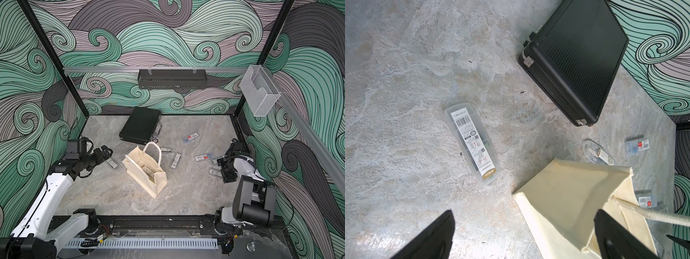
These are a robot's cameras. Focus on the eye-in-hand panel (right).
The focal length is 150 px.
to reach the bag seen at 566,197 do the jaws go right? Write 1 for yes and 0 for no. 1
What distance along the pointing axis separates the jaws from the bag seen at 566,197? Approx. 8.6 centimeters
